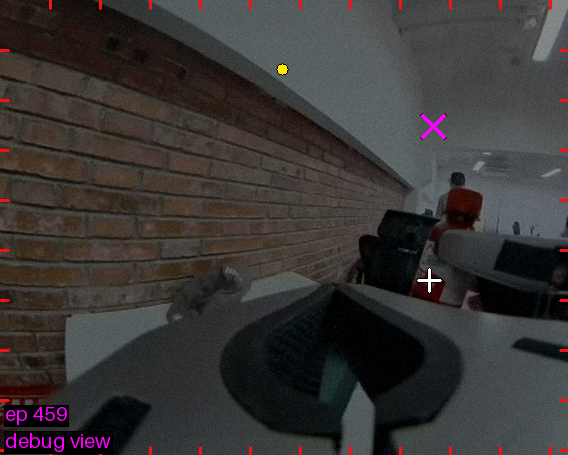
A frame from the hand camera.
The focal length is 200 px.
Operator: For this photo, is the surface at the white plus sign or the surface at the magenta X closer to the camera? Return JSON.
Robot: {"answer": "surface at the white plus sign"}
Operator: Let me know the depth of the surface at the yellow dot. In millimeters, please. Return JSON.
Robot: {"answer_mm": 479}
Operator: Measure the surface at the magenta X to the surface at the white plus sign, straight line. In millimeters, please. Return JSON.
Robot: {"answer_mm": 3424}
